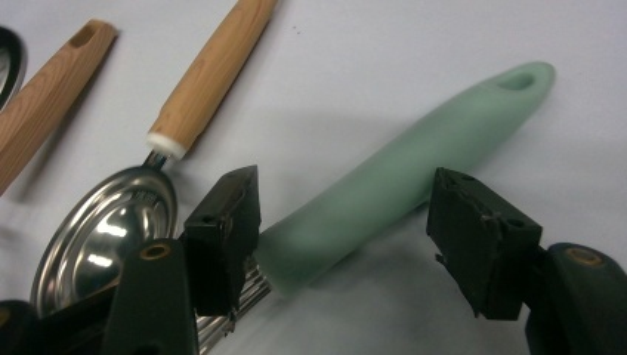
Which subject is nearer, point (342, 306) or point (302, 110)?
point (342, 306)

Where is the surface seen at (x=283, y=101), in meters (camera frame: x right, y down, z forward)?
(-0.014, -0.037, 0.156)

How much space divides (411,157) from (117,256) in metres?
0.120

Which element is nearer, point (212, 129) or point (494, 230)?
point (494, 230)

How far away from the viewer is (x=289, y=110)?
0.503 ft

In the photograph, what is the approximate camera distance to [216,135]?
15.6 centimetres

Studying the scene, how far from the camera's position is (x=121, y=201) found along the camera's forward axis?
0.139 meters

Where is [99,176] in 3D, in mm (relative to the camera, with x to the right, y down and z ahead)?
(-108, 0, 162)

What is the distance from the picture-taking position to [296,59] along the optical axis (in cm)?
16.5

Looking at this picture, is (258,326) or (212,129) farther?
(212,129)

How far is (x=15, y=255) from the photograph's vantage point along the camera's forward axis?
0.154 metres

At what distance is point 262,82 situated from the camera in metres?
0.164

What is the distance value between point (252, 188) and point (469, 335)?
0.083 m

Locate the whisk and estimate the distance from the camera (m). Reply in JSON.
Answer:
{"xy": [400, 178], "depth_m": 0.115}

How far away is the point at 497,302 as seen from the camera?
0.231ft

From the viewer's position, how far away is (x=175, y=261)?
0.064 meters

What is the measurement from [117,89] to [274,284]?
153 mm

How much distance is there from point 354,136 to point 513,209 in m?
0.077
